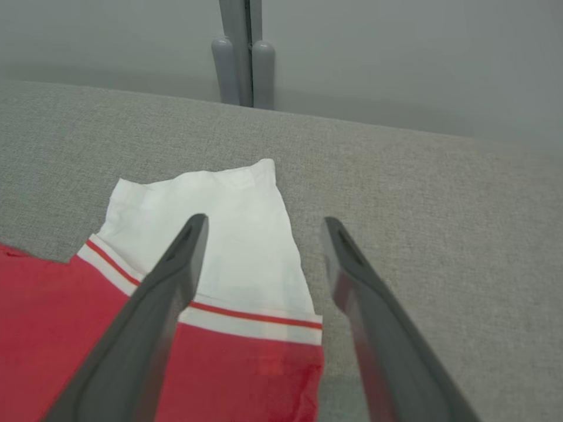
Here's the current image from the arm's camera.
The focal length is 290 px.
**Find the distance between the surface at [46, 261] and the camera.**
181 millimeters

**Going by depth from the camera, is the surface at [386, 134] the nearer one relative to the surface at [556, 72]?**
yes

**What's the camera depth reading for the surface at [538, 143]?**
550 millimeters

